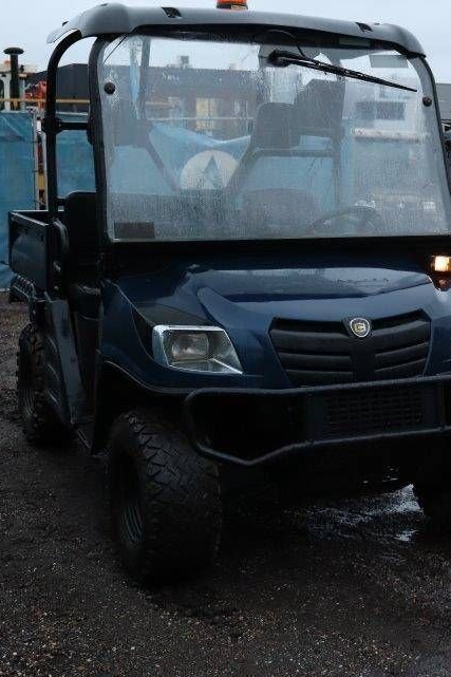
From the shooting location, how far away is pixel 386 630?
145 inches

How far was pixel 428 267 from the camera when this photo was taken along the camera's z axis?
14.3 ft

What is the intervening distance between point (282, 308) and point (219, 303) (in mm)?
246

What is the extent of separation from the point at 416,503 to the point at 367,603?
125cm

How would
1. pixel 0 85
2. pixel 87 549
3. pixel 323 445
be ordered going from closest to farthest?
pixel 323 445 < pixel 87 549 < pixel 0 85

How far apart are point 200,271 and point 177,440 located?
27.5 inches

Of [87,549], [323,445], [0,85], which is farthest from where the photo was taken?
[0,85]

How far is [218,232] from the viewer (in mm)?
4133

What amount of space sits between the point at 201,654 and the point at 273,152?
2.09 metres

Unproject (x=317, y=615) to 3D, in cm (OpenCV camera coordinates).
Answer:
(35, 106, 381)

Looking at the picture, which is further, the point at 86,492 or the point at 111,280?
the point at 86,492

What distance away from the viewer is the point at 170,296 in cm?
386

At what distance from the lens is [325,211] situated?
4318mm

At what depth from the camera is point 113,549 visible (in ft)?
14.5

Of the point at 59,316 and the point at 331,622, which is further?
the point at 59,316

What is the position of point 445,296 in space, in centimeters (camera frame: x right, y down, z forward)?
(92, -18, 402)

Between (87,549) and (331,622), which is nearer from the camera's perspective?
(331,622)

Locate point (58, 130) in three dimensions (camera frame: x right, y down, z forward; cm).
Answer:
(-84, -104, 486)

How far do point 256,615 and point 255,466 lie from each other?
61cm

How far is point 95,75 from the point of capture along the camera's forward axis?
13.4 feet

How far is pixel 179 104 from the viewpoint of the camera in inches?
163

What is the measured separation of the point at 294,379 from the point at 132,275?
88cm

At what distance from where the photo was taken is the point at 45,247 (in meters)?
5.20
